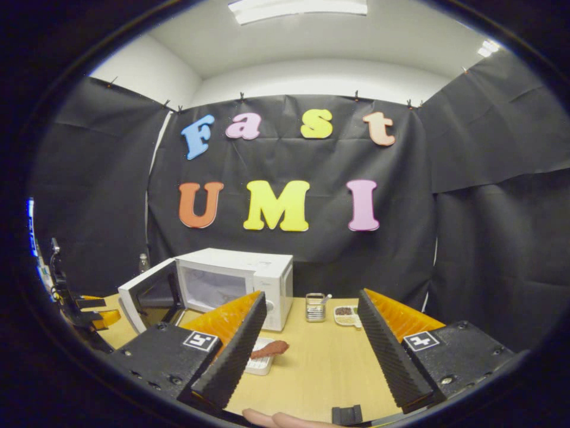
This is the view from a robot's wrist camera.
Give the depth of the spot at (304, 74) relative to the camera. ~125.6 centimetres
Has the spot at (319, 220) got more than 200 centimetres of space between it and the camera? No
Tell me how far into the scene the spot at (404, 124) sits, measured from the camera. ~89.2 centimetres
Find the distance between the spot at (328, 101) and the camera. ~102.2 centimetres
